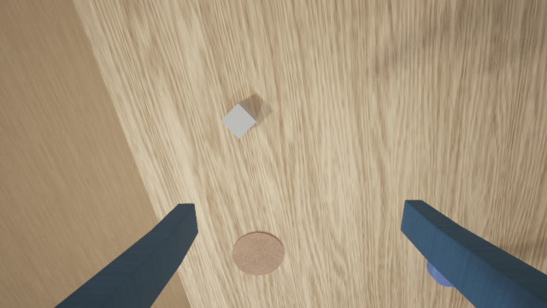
depth of pixel (500, 198)
A rough figure will do. Estimated at 39 cm.
Verify: the coaster located at (257, 253) has smaller depth from the camera than the block located at (239, 120). no
Taking depth into account, what's the distance between the block located at (239, 120) and pixel (238, 253)? A rough figure will do. They're about 25 cm apart.
Next: pixel (264, 97) or pixel (238, 253), which is closer to the camera? Looks like pixel (264, 97).
20 cm: is pixel (529, 217) farther than that from the camera? yes
distance from camera to pixel (39, 73)? A rough figure will do. 98 cm.
Pixel (226, 293) to pixel (39, 73), how far? A rough figure will do. Somewhere around 126 cm.
